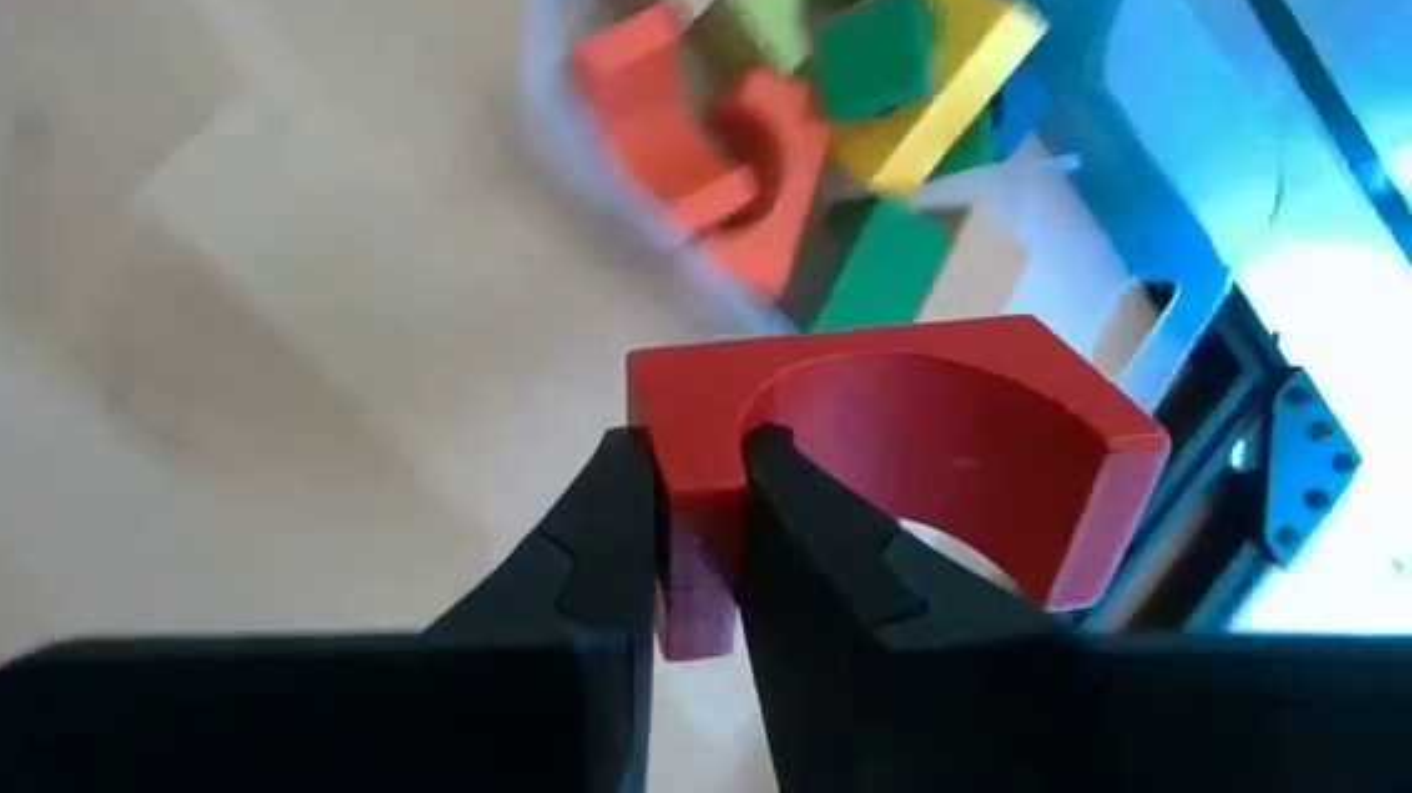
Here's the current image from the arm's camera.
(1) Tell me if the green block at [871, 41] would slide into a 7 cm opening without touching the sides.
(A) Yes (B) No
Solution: A
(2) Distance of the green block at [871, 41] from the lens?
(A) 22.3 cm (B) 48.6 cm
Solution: A
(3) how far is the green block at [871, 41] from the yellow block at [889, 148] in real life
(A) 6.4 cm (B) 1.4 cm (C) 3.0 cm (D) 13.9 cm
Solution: C
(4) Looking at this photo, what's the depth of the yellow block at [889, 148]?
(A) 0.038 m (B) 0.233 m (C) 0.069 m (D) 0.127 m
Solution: B
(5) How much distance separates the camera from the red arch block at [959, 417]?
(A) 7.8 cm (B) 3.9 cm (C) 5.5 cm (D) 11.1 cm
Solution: D
